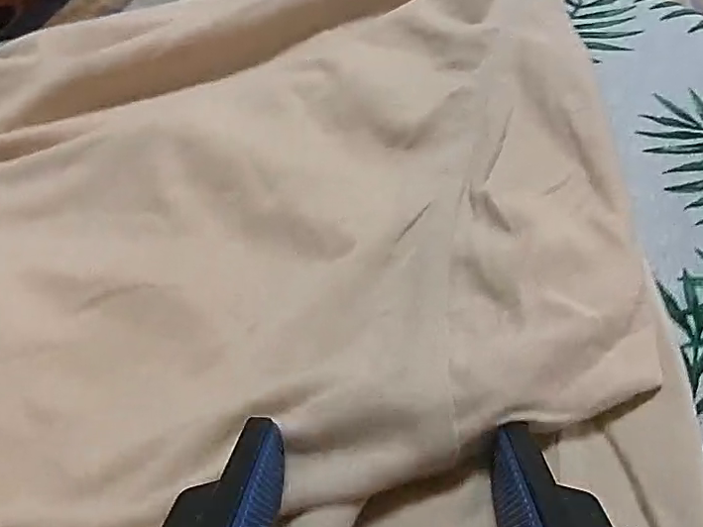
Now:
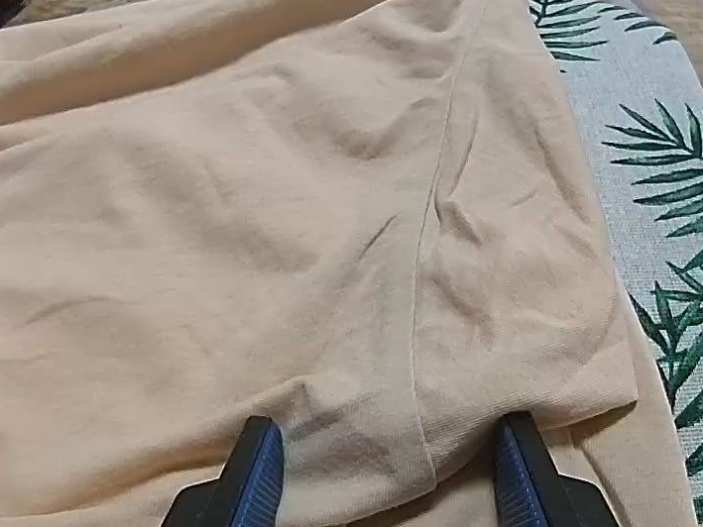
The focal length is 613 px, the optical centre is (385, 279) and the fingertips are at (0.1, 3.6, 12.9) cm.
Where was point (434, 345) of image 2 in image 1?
[465, 326]
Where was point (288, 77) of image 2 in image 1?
[329, 70]
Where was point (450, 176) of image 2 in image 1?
[484, 165]
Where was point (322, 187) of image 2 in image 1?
[361, 176]
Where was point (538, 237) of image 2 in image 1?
[568, 225]
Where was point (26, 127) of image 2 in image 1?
[76, 123]
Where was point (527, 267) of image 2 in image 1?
[557, 254]
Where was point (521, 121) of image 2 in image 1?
[552, 112]
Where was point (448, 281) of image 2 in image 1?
[480, 266]
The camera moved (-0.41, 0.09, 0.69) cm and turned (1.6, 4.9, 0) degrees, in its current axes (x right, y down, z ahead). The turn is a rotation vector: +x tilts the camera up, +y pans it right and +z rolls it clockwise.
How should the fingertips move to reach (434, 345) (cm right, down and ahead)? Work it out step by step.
In image 1: (465, 326)
Lens distortion: small
With the camera's turn undone = (465, 326) rotated by (-1.6, -4.9, 0) degrees = (412, 343)
Disparity in x = 412 - 434 = -22 px
Pixels from centre = 412 - 385 = 27 px
Depth = (focal length × move right - pixels from centre × move ahead) / disparity = (613 × (-0.41) - 27 × 0.69) / (-22) = (-251.33 - 18.63) / (-22) = -269.96 / (-22) = 12.3 cm
Right of the camera = (x - centre x) × depth / focal length = (434 - 385) × 12.3 / 613 = 1.0 cm
Down from the camera = (y - centre y) × depth / focal length = (345 - 279) × 12.3 / 613 = 1.3 cm
Offset = (right, down, depth) - fingertips = (1.0, 1.3, 12.3) - (0.1, 3.6, 12.9) = (0.9, -2.3, -0.6) cm
Between the fingers? no
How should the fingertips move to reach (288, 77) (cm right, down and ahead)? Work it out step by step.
In image 1: (329, 70)
Lens distortion: too large to triangulate
Depth by eye ≈ 20.1 cm
Right of the camera ≈ -3.3 cm
Down from the camera ≈ -6.9 cm
Offset = (right, down, depth) - fingertips = (-3.3, -6.9, 20.1) - (0.1, 3.6, 12.9) = (-3.4, -10.5, 7.2) cm
Between the fingers? no
